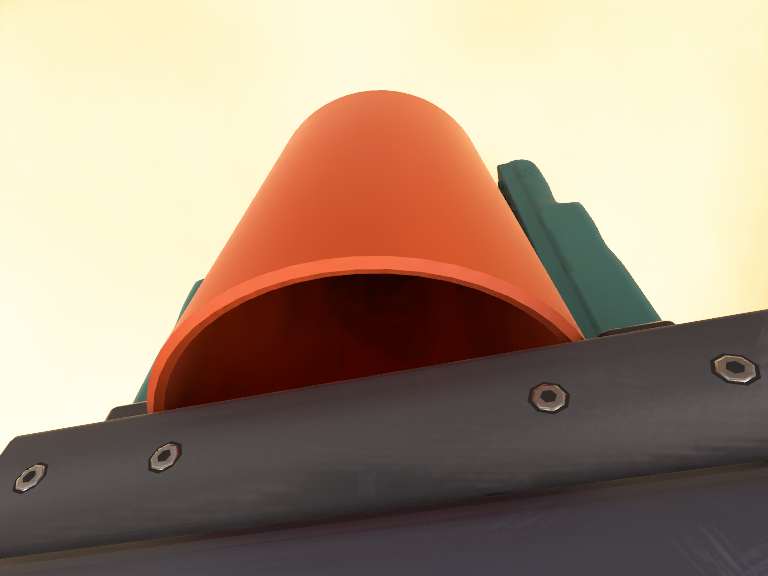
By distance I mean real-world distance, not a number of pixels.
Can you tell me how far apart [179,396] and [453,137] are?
0.08 m

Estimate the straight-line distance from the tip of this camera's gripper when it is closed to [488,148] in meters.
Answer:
0.15

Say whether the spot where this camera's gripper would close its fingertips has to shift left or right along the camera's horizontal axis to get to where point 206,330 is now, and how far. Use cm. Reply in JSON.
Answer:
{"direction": "left", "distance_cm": 3.3}

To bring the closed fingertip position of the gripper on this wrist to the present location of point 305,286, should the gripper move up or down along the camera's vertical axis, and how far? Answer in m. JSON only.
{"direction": "down", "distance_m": 0.021}

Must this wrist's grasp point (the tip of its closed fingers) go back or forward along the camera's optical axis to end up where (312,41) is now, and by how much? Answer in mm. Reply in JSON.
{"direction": "forward", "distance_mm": 89}

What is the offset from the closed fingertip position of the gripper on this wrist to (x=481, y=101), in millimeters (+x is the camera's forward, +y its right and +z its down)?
(106, 51, -77)

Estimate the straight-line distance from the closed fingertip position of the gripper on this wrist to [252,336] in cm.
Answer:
5.8

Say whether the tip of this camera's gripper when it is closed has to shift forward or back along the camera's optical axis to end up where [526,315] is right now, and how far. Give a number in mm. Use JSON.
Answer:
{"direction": "back", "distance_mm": 46}

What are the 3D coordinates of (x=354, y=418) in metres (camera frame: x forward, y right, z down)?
(0.063, -0.004, 0.017)

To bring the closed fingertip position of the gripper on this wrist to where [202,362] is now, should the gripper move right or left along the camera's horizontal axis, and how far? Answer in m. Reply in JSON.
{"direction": "left", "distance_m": 0.034}

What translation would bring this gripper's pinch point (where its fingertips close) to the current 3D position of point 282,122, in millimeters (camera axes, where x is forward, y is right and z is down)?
(113, -55, -68)

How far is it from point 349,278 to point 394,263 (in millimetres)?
103

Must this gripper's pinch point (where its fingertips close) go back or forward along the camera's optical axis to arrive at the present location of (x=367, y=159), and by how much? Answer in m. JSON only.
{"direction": "back", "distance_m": 0.065}

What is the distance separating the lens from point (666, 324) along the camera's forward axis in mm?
78

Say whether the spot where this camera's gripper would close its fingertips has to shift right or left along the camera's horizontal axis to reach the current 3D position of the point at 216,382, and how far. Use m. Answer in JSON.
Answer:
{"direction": "left", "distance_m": 0.034}

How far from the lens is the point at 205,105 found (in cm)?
25.9

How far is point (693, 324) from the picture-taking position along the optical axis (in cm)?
6.2

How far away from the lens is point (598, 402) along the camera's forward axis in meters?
0.06

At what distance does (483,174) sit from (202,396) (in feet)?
0.23

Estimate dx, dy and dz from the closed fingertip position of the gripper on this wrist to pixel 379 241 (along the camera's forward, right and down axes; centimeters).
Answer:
(-9.0, -0.1, 1.5)
